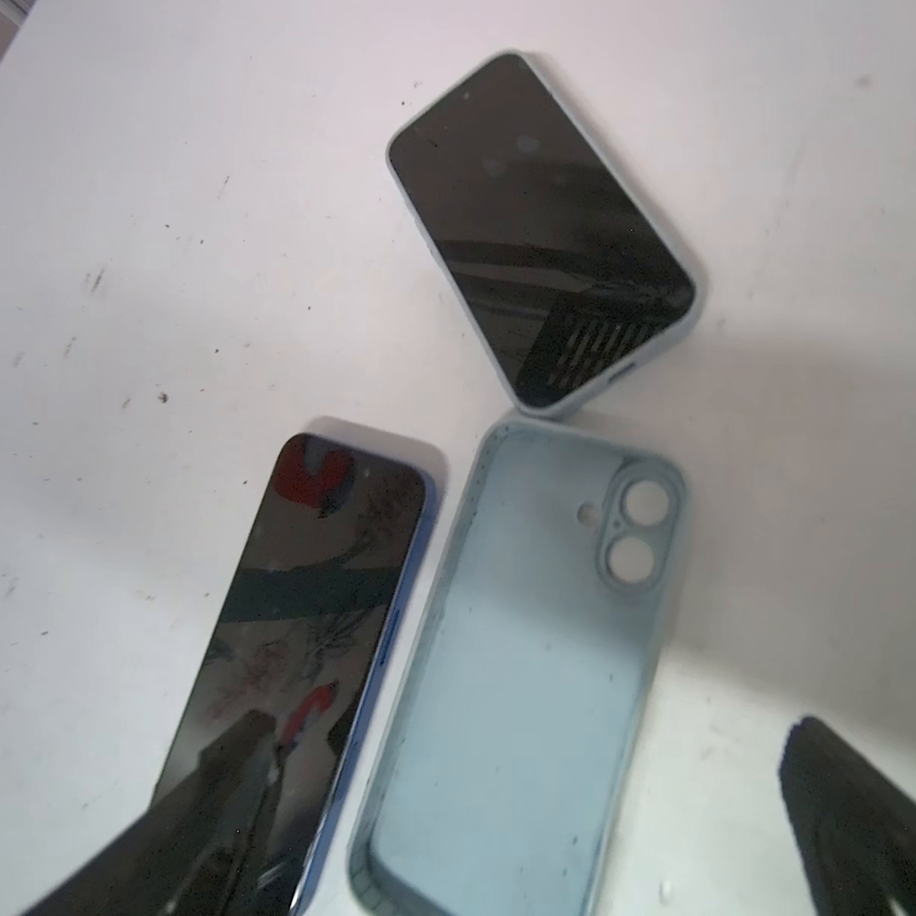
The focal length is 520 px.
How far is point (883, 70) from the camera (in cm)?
18.3
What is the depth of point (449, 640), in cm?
17.6
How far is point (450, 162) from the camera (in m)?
0.218
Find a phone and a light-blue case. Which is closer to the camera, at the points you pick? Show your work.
Phone: at (578, 291), depth ≈ 18.6 cm
Light-blue case: at (502, 765), depth ≈ 16.1 cm
Comparison: 16.1 < 18.6
Closer to the camera: light-blue case
